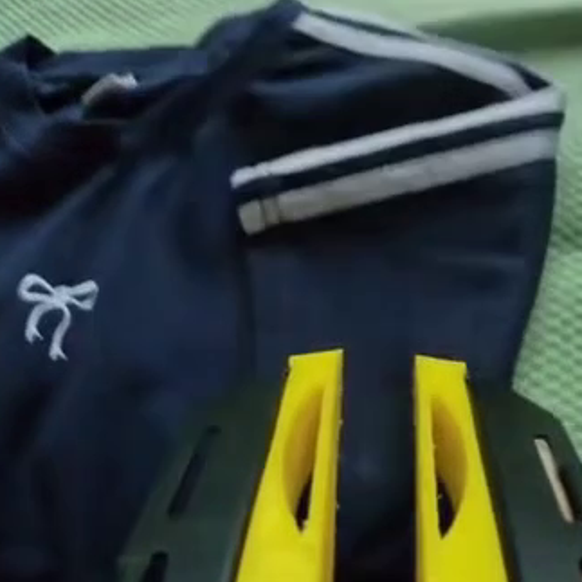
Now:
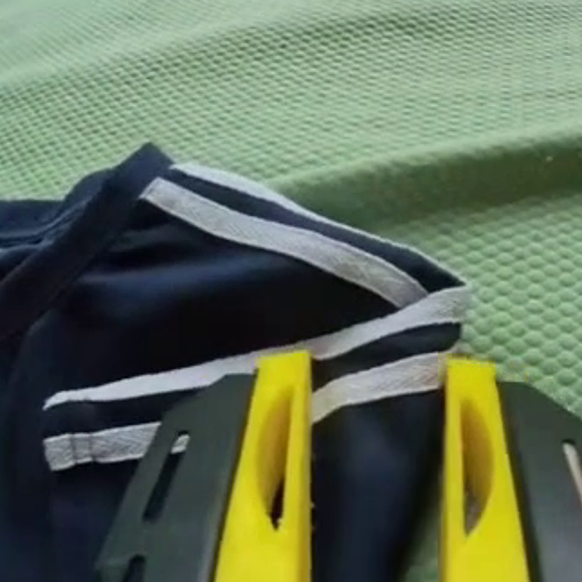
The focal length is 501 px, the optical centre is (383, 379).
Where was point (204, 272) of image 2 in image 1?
[361, 80]
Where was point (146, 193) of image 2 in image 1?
[296, 25]
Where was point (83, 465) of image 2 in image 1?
[272, 227]
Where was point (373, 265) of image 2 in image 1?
[494, 67]
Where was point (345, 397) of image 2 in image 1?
[483, 160]
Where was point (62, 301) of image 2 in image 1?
[228, 107]
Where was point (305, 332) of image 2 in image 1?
[446, 120]
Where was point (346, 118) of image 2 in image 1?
out of view
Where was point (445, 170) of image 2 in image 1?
[524, 21]
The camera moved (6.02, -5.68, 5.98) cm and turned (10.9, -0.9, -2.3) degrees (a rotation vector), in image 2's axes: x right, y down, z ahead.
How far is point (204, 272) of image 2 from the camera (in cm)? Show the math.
Match in image 1: (361, 80)
Lens distortion: too large to triangulate
Depth: about 16.6 cm
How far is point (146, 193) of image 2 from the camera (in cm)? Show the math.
Match in image 1: (296, 25)
Lens distortion: too large to triangulate
Depth: about 17.9 cm
